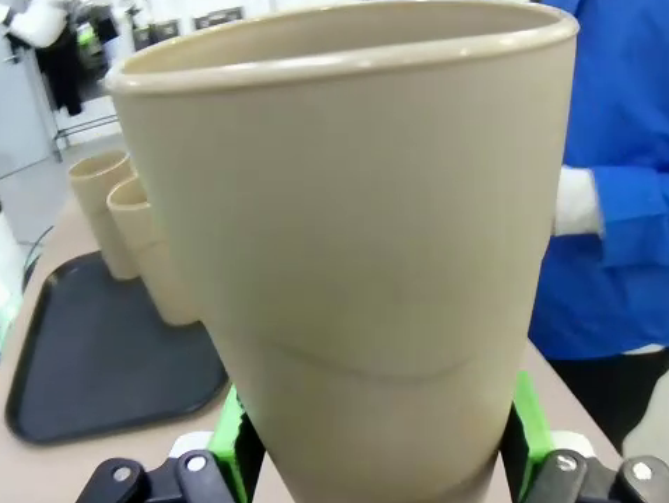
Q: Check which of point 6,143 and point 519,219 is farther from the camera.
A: Point 6,143
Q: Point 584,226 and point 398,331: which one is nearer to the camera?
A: Point 398,331
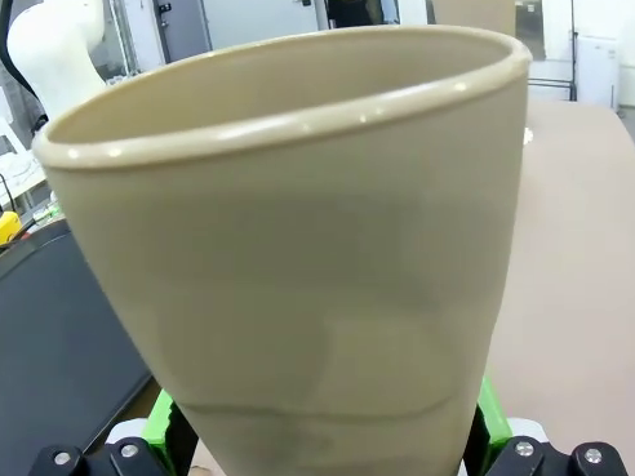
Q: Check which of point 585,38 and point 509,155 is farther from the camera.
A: Point 585,38
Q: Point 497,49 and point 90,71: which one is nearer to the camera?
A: Point 497,49
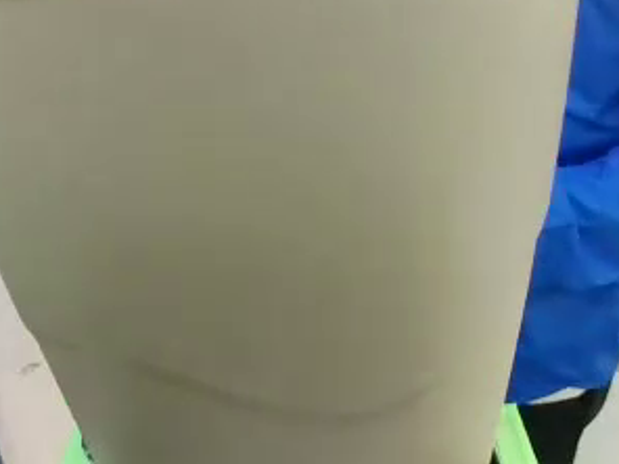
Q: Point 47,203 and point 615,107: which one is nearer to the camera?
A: Point 47,203
